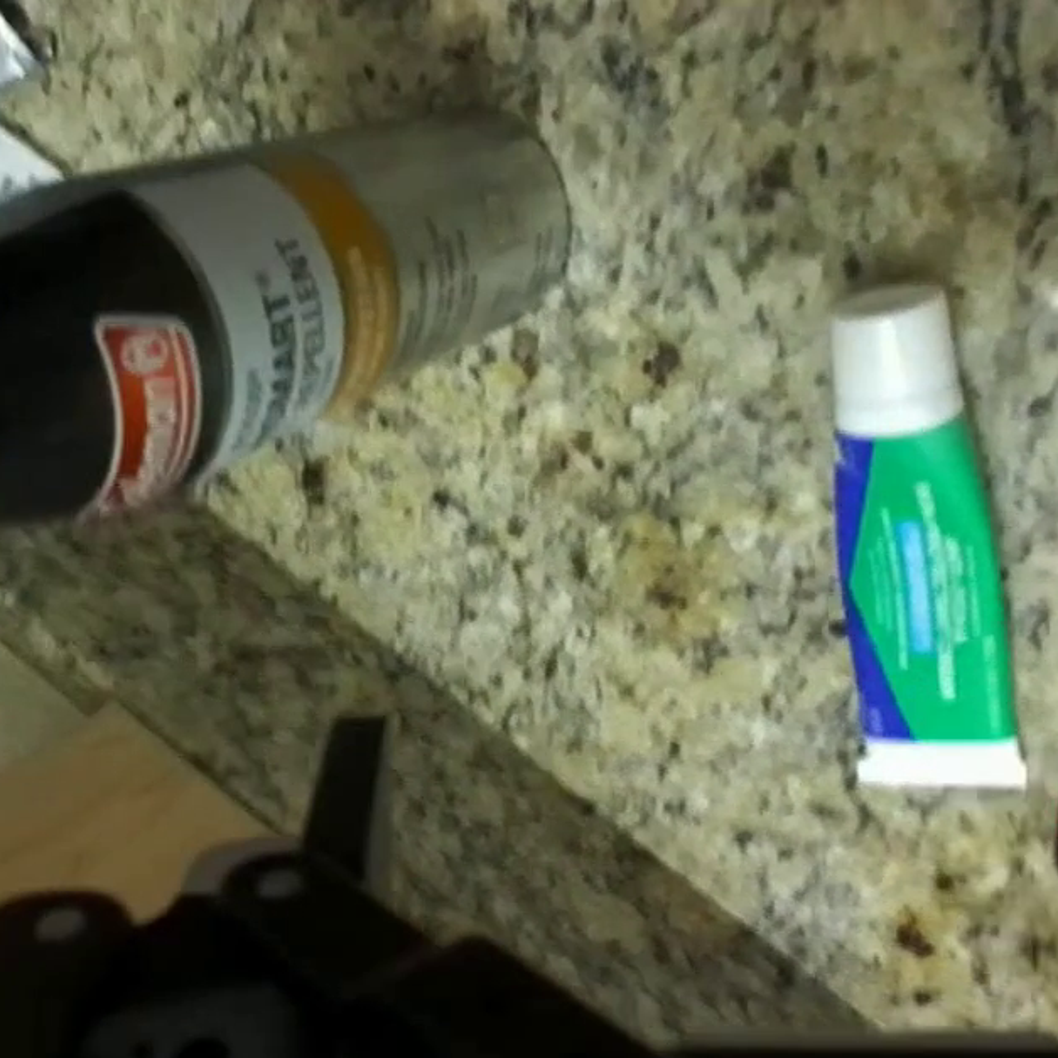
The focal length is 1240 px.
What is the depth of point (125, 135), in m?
0.332
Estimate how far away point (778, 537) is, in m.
0.292
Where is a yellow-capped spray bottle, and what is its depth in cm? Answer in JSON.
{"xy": [169, 340], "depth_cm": 17.3}
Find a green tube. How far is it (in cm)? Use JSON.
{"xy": [927, 572], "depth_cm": 26.3}
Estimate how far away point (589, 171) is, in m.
0.278
